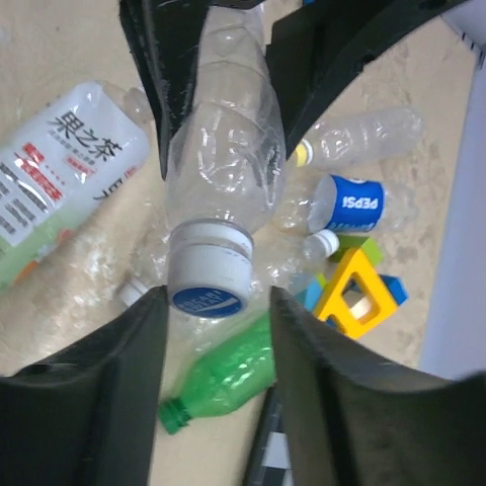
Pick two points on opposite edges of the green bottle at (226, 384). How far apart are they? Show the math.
Real size ≈ 5.7 cm
Endpoints: (205, 354), (240, 405)
Apparent size = √((240 − 205)² + (405 − 354)²) = 62 px
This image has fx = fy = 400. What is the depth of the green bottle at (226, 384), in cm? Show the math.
Distance from the camera = focal length × real size ÷ apparent size = 400 × 5.7 ÷ 62 = 36.8 cm
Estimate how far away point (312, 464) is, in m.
0.082
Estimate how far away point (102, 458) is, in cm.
7.2
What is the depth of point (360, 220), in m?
0.468
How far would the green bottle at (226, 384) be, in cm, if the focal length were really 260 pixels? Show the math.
Distance from the camera = focal length × real size ÷ apparent size = 260 × 5.7 ÷ 62 = 23.9 cm
